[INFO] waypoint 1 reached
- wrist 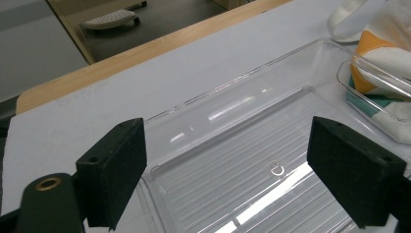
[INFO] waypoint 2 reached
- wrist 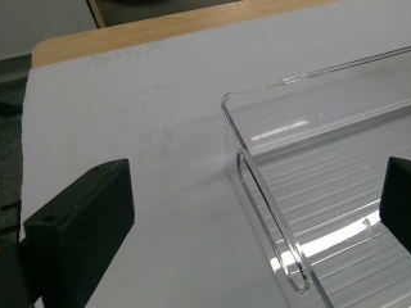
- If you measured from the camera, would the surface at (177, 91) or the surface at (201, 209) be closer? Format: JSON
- {"result": "surface at (201, 209)"}
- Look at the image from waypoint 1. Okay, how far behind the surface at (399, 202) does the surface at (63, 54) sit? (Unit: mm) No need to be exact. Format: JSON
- {"result_mm": 1175}
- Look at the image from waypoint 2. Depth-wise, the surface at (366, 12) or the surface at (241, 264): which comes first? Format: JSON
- {"result": "surface at (241, 264)"}
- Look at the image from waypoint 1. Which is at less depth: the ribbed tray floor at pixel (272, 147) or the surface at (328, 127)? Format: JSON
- {"result": "surface at (328, 127)"}
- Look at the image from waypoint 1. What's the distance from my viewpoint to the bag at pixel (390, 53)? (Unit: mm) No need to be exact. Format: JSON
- {"result_mm": 236}
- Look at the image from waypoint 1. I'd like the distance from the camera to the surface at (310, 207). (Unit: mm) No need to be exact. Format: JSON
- {"result_mm": 208}
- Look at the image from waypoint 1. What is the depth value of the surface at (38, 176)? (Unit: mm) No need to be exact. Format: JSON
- {"result_mm": 267}
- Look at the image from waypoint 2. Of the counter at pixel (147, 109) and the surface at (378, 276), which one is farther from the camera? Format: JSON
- {"result": "counter at pixel (147, 109)"}
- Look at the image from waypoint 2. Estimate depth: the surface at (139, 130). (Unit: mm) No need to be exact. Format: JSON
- {"result_mm": 276}
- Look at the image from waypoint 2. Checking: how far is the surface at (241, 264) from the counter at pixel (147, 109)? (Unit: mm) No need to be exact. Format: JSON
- {"result_mm": 179}
